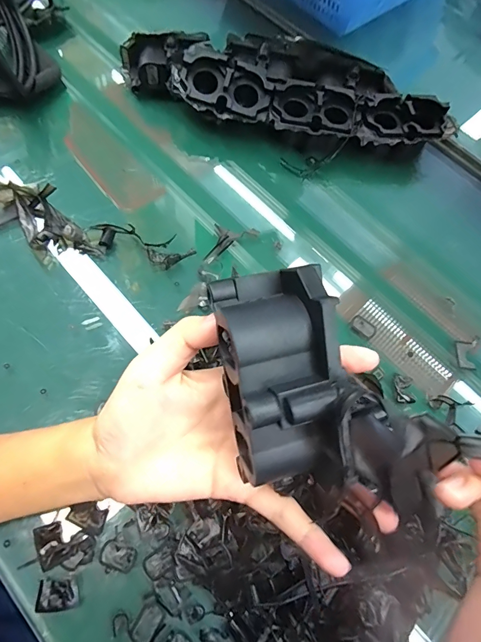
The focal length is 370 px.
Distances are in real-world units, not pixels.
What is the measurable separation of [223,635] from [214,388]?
0.189 meters

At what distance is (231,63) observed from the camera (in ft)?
1.302

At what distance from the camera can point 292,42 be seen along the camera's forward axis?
42.4 centimetres

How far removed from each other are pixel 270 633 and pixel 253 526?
0.068m

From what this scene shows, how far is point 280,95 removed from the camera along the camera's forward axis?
412mm

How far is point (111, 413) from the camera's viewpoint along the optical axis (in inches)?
6.91

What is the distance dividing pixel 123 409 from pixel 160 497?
0.057 metres

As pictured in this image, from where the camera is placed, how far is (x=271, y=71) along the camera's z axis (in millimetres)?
435

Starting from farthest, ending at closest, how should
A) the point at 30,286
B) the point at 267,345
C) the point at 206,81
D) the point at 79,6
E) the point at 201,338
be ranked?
1. the point at 79,6
2. the point at 206,81
3. the point at 30,286
4. the point at 201,338
5. the point at 267,345

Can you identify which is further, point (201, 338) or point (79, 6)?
point (79, 6)

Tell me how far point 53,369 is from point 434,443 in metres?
0.289

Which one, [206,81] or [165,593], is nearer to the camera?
[165,593]

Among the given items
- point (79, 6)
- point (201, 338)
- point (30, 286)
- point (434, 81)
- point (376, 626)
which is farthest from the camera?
point (79, 6)

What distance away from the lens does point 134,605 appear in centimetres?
25.3

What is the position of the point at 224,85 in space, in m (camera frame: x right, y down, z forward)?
(-0.017, -0.252, 0.397)

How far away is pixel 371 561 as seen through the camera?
0.256 meters

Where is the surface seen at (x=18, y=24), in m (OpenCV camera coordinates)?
(-0.265, -0.354, 0.445)

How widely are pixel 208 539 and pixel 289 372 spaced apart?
0.592ft

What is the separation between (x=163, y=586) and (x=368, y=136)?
1.523 ft

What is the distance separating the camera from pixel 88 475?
0.193 metres

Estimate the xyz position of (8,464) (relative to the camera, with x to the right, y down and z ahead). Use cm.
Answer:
(-12.7, 7.8, 20.4)

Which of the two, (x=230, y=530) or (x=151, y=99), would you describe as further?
(x=151, y=99)

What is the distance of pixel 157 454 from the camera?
0.187m
